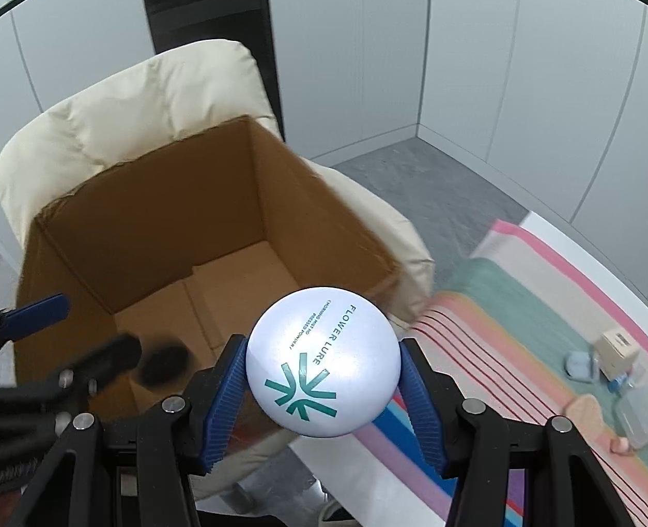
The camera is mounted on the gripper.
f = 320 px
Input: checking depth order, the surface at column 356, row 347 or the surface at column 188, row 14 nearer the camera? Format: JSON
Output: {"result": "surface at column 356, row 347"}
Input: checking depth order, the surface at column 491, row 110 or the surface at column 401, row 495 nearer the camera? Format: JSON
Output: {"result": "surface at column 401, row 495"}
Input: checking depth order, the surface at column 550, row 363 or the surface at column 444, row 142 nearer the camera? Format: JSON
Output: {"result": "surface at column 550, row 363"}
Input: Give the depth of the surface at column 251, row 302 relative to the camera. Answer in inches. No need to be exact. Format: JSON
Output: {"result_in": 17}
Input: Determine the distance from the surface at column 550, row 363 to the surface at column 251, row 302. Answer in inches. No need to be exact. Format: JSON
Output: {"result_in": 16}
